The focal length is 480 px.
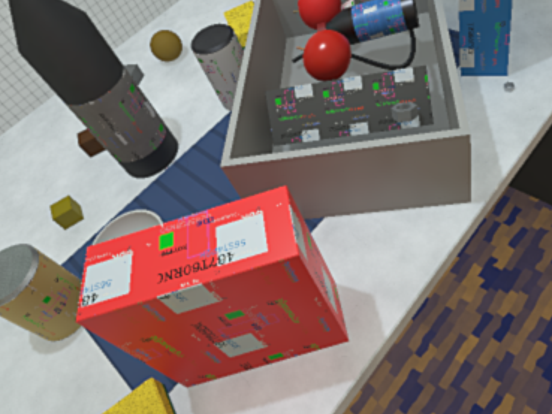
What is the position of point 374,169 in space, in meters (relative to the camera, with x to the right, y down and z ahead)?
(0.105, -0.040, 0.506)

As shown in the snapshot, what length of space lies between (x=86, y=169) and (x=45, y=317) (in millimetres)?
282

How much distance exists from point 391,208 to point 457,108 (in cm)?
14.7

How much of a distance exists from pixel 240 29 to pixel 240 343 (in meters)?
0.562

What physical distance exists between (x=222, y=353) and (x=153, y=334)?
81 millimetres

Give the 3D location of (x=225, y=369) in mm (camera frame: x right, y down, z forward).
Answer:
(-49, 161, 510)

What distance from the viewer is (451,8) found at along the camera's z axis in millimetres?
736

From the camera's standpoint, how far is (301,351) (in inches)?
19.85

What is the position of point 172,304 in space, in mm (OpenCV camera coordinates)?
(-77, 72, 386)

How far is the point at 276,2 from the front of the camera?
75.7cm

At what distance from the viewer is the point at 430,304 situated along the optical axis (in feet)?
3.897

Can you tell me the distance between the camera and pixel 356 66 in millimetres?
721

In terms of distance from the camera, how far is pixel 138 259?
0.400 m

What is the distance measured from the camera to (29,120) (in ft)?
2.999

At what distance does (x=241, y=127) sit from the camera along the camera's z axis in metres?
0.572

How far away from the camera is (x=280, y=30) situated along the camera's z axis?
78.1cm
